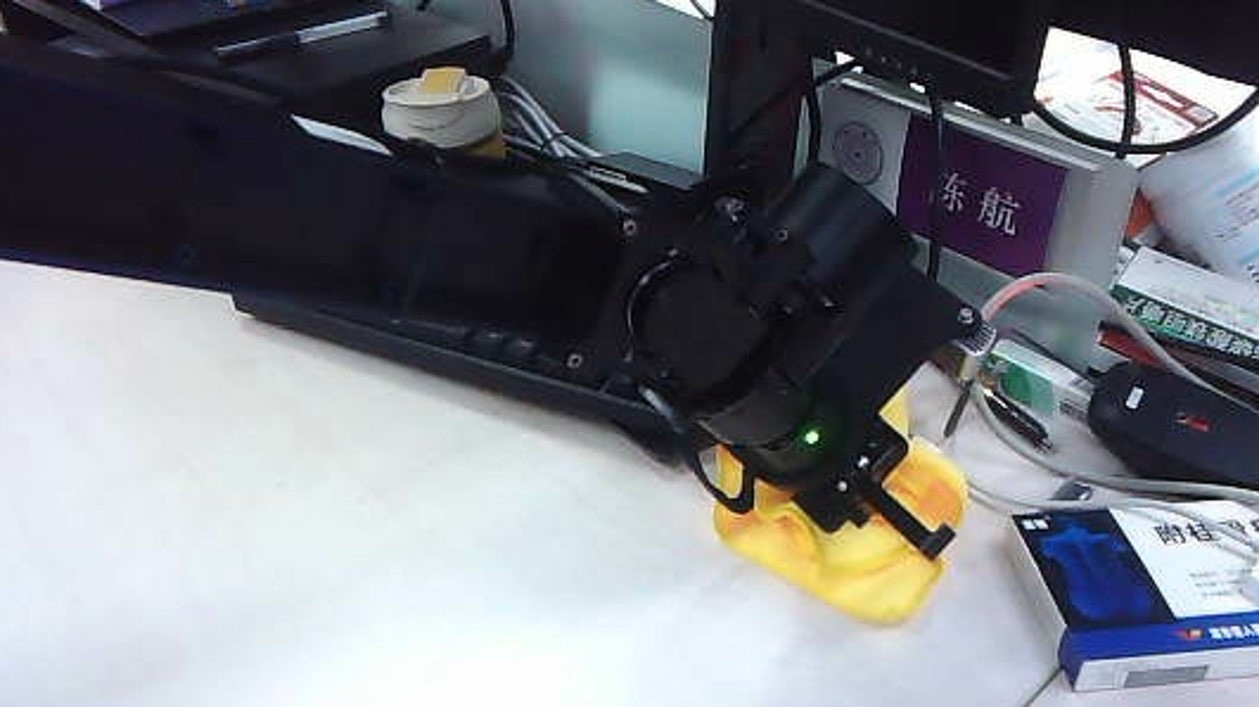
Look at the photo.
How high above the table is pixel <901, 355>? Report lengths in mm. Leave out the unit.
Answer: 132
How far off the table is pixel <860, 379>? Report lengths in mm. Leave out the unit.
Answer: 128
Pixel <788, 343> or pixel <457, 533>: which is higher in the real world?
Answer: pixel <788, 343>
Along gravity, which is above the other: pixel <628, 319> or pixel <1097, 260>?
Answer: pixel <628, 319>
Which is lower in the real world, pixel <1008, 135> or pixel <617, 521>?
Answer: pixel <617, 521>
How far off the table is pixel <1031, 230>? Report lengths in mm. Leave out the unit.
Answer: 108
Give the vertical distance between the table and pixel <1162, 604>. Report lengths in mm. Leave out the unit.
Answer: 22
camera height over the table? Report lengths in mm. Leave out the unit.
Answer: 418
